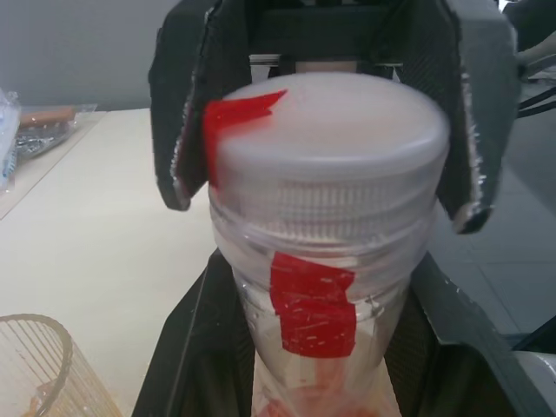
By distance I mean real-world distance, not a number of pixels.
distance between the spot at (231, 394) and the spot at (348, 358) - 0.022 m
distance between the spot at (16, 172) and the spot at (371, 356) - 0.545 m
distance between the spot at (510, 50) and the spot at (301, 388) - 0.072 m
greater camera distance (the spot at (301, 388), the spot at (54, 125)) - the spot at (54, 125)
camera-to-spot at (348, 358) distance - 0.061 m
